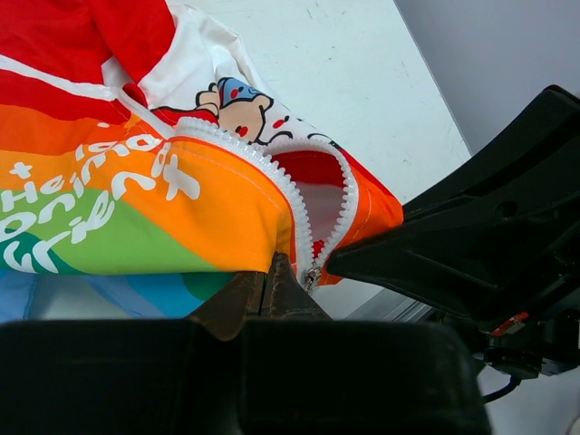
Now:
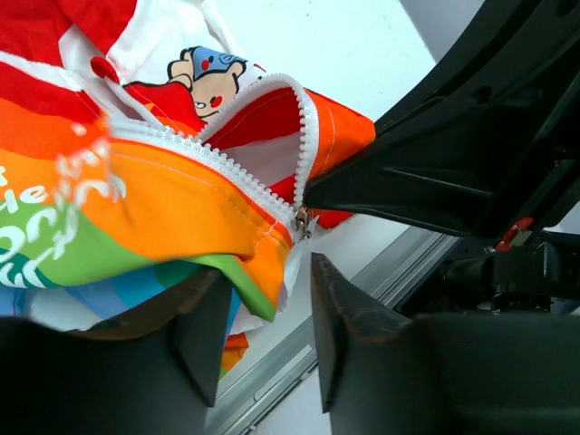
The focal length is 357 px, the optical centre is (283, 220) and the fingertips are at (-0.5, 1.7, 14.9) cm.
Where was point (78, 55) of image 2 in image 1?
[114, 80]
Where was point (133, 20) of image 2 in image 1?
[167, 55]
